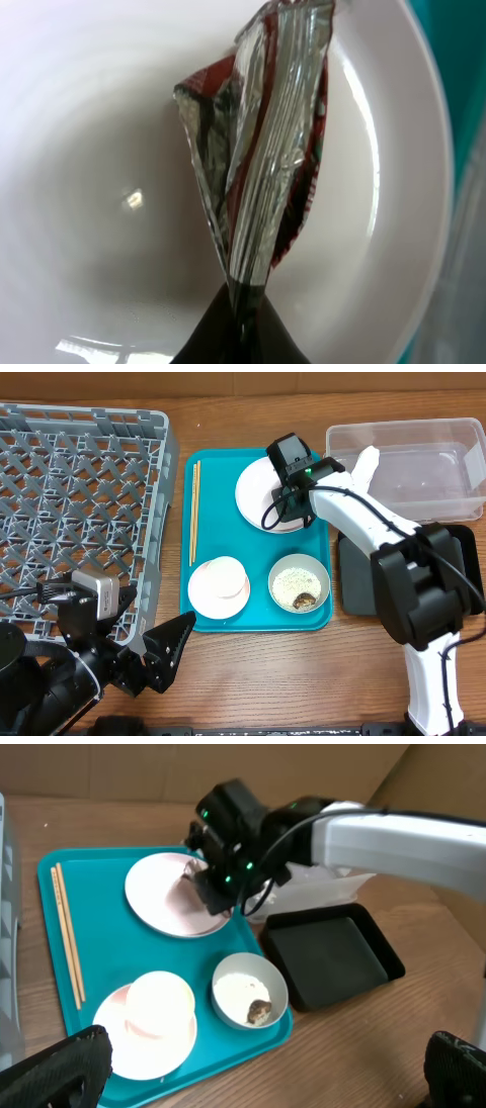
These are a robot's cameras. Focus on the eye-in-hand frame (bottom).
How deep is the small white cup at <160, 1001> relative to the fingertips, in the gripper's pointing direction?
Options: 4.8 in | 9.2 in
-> 9.2 in
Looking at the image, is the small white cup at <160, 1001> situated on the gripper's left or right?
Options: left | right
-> left
